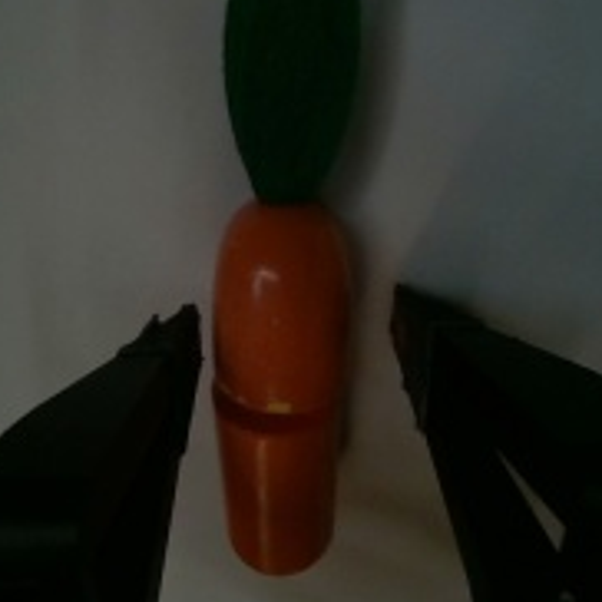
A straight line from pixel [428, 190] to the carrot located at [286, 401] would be 5.5 cm long.
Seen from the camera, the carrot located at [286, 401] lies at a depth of 13.5 cm.
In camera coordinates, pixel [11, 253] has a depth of 19.4 cm.
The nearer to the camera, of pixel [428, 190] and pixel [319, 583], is pixel [428, 190].
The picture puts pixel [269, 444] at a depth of 13.7 cm.
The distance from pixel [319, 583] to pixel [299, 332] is 9.0 cm.
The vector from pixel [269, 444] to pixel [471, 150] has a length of 7.6 cm.
